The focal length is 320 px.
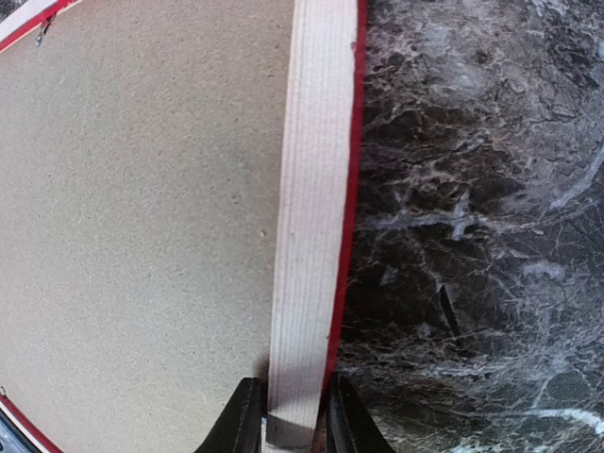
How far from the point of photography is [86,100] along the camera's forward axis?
113 millimetres

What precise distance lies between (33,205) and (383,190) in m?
0.16

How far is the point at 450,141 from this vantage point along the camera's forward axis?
0.258ft

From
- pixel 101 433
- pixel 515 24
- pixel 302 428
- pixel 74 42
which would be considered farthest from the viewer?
pixel 101 433

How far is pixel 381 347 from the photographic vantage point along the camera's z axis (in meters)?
0.09

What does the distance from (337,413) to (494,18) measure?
0.12 meters

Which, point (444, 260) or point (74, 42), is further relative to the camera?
point (74, 42)

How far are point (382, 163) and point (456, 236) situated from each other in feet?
0.10

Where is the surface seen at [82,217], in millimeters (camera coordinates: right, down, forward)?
(-90, -4, 117)

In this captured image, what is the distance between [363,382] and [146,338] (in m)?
0.08

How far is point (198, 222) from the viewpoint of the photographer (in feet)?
0.34

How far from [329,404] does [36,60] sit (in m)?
0.21

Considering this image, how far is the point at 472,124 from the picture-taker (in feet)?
0.25

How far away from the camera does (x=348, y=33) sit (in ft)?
0.24

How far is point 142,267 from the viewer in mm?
110

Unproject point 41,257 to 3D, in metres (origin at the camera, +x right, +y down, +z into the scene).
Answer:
(-0.128, 0.015, 0.130)

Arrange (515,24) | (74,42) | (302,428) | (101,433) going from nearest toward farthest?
1. (515,24)
2. (302,428)
3. (74,42)
4. (101,433)

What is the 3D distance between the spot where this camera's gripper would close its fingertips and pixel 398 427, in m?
0.04

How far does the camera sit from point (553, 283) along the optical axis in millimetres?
73

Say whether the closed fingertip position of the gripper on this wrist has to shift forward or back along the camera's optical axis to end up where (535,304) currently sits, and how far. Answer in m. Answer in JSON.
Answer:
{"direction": "back", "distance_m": 0.018}

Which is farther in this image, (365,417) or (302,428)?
(302,428)

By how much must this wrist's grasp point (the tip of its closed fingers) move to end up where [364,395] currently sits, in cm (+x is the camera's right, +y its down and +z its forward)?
(2.3, 0.4, 0.3)

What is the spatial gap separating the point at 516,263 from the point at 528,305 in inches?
0.56

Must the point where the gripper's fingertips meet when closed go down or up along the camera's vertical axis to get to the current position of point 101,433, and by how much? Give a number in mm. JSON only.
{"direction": "down", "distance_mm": 68}

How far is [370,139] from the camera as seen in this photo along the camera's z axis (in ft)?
0.28

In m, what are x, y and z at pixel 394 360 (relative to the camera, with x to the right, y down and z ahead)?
(0.032, 0.042, 0.092)
